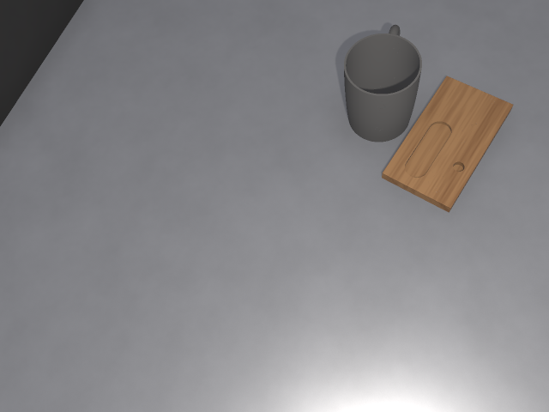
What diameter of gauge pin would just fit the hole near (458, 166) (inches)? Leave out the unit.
0.5
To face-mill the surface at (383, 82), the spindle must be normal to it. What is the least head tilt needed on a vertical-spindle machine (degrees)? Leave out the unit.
86
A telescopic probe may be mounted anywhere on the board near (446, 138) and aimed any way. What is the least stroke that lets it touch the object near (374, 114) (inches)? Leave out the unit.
0.3
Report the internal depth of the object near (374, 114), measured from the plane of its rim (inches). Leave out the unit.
3.6
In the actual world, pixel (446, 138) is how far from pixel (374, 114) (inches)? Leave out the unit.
3.9
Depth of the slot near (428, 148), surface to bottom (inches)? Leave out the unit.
0.2
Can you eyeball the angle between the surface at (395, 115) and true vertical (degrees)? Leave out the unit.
2
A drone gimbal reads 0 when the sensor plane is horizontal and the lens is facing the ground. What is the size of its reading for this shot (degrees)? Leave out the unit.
25
